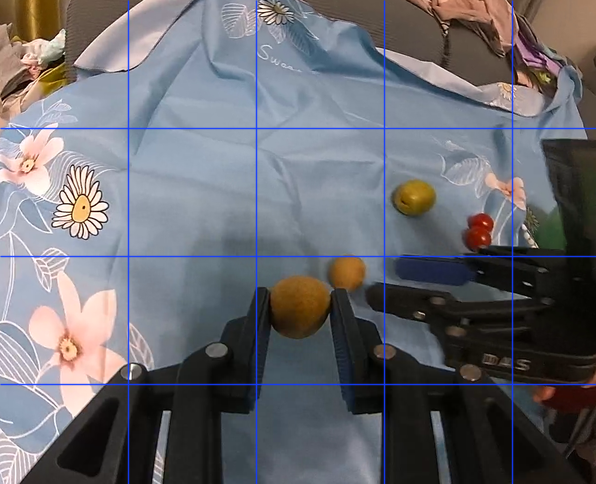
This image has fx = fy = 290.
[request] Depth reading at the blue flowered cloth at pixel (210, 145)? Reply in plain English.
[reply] The image puts the blue flowered cloth at pixel (210, 145) at a depth of 21.9 cm.
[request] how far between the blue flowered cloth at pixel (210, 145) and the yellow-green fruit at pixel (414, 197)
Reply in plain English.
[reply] The blue flowered cloth at pixel (210, 145) and the yellow-green fruit at pixel (414, 197) are 18.9 cm apart.
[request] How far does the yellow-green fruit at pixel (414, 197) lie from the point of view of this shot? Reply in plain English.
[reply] From the viewpoint of this photo, the yellow-green fruit at pixel (414, 197) is 25.0 cm away.
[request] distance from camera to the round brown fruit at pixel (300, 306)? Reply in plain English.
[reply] From the viewpoint of this photo, the round brown fruit at pixel (300, 306) is 10.7 cm away.
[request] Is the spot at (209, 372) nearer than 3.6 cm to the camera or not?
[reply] no
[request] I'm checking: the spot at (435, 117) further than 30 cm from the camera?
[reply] yes
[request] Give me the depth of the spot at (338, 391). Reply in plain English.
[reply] In camera coordinates, the spot at (338, 391) has a depth of 16.0 cm.
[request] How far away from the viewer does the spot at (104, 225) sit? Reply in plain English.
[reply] The range from the camera to the spot at (104, 225) is 18.0 cm.
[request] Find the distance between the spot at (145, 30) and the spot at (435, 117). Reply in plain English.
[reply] In the real scene, the spot at (145, 30) and the spot at (435, 117) are separated by 50.8 cm, point to point.
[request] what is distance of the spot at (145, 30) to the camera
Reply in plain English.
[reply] The spot at (145, 30) appears at a camera distance of 30.3 cm.
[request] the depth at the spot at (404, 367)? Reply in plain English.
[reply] The spot at (404, 367) appears at a camera distance of 7.1 cm.
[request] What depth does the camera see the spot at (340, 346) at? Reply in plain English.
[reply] The spot at (340, 346) is at a depth of 8.9 cm.
